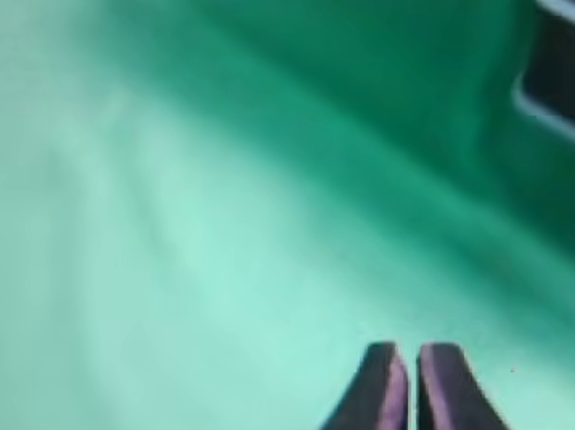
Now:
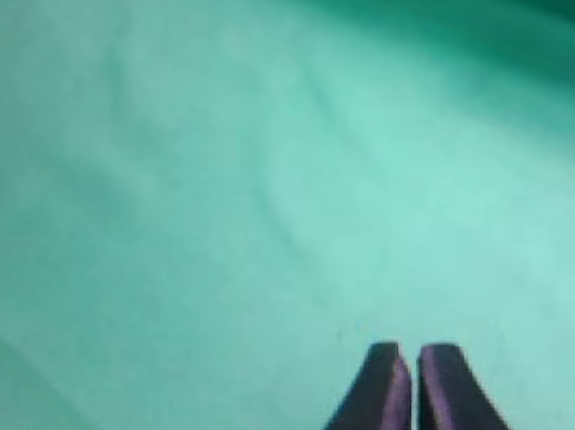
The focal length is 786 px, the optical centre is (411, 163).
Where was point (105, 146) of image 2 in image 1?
out of view
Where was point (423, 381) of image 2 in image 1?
on the gripper
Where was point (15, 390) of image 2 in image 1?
out of view
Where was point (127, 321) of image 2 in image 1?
out of view
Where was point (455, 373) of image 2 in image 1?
on the gripper
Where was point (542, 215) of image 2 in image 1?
out of view
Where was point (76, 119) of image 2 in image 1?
out of view
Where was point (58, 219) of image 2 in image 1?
out of view
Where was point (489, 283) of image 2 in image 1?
out of view
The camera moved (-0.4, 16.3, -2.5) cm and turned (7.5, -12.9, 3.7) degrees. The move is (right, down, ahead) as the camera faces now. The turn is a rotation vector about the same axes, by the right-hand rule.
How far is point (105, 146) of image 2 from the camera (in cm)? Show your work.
In image 1: out of view, so can't triangulate
Estimated depth ≈ 47.9 cm
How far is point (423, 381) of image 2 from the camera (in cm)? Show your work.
In image 1: it moves with the camera, so can't triangulate
Estimated depth ≈ 10.2 cm
